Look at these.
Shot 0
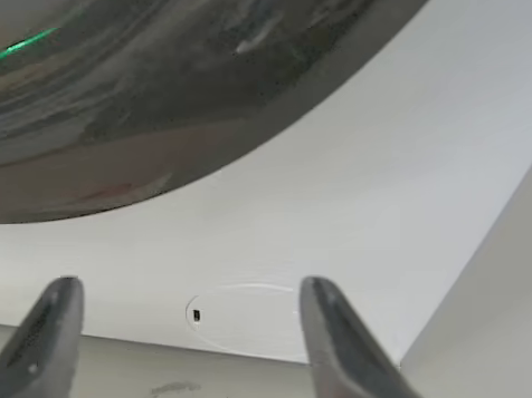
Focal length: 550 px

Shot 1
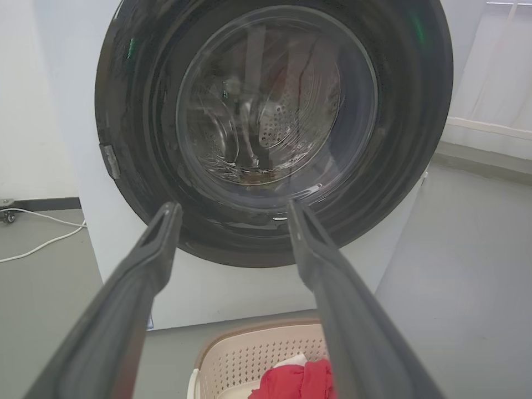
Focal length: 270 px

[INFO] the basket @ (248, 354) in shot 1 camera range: 0.499 metres
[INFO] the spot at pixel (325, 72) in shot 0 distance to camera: 0.179 metres
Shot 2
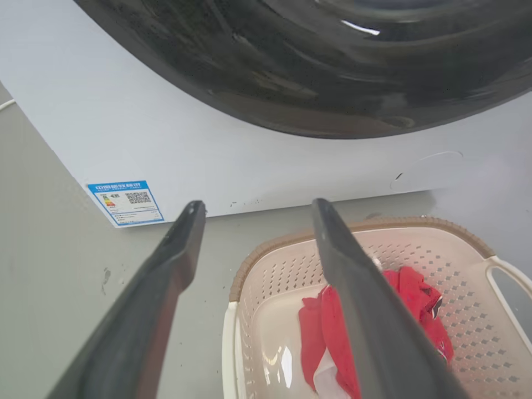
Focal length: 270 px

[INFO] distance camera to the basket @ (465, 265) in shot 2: 0.323 metres
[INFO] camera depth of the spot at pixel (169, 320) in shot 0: 0.399 metres
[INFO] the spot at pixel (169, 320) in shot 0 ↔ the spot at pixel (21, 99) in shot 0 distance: 0.224 metres
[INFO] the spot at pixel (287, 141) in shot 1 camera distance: 0.469 metres
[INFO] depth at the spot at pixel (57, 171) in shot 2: 0.513 metres
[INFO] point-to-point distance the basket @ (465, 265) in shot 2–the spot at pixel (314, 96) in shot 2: 0.275 metres
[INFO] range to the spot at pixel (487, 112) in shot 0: 0.246 metres
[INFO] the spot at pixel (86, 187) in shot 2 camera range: 0.323 metres
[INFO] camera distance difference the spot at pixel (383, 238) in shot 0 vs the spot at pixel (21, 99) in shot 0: 0.091 metres
